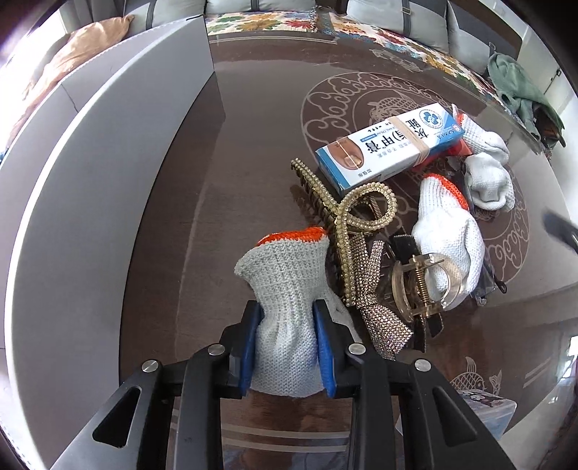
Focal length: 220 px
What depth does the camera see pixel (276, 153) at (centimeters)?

About 18.0 centimeters

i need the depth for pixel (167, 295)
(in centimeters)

About 14.2 centimeters

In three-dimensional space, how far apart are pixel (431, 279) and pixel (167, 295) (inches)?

About 6.6 inches

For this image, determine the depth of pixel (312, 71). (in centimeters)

About 23.2 centimeters

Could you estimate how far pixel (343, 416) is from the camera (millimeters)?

About 117 millimeters

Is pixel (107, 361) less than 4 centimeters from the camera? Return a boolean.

False

